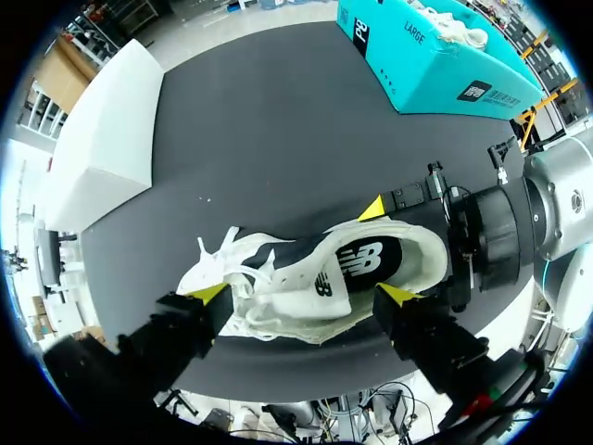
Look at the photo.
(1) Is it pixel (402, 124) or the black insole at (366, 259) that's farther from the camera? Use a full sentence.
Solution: From the camera's viewpoint, the farther of pixel (402, 124) and the black insole at (366, 259) is pixel (402, 124).
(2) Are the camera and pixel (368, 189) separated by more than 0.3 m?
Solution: No.
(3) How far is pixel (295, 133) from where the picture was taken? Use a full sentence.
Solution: From the viewpoint of this photo, pixel (295, 133) is 0.24 m away.
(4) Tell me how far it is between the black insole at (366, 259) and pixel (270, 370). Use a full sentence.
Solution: The distance from the black insole at (366, 259) to pixel (270, 370) is 0.22 m.
